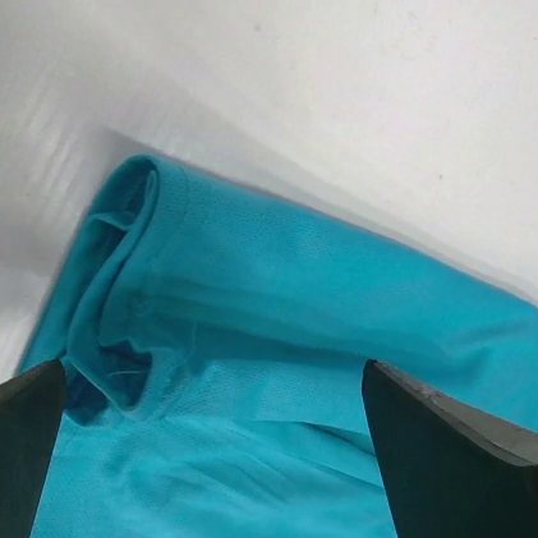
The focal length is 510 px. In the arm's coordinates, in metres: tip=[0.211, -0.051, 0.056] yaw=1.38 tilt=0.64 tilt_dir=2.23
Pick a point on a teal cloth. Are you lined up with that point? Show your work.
Teal cloth: at (216, 317)
Spot straight below the gripper: (172, 333)
Offset right in the image ≈ 0.021 m
Offset up in the image ≈ -0.001 m
Image right, in the arm's axes = (cos(yaw), sin(yaw)) = (cos(1.38), sin(1.38)) = (0.190, 0.982)
Image up, in the arm's axes = (-sin(yaw), cos(yaw)) = (-0.982, 0.190)
Move = offset right * image right + offset up * image up = 0.021 * (0.190, 0.982) + (-0.001) * (-0.982, 0.190) = (0.005, 0.020) m
Goal = tip + move = (0.211, -0.051) + (0.005, 0.020) = (0.216, -0.031) m
Length of the move = sqrt(0.005^2 + 0.020^2) = 0.021 m
Lined up (within 0.02 m)? 0.021 >= 0.02, so no
